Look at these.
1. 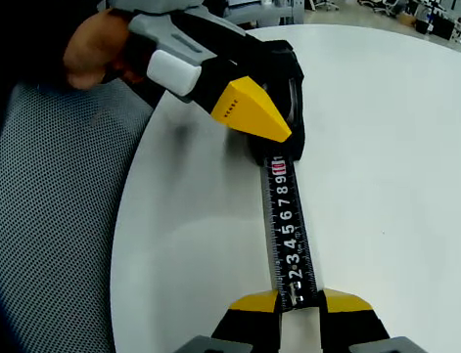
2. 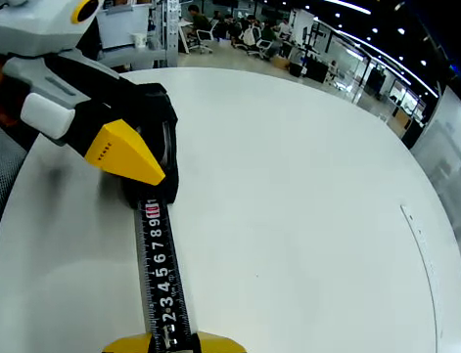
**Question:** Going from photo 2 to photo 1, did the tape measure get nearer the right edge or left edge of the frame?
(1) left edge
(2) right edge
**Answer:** (2) right edge

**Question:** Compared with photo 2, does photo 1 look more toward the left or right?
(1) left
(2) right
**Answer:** (1) left

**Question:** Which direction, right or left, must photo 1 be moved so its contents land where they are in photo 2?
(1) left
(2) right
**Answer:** (1) left

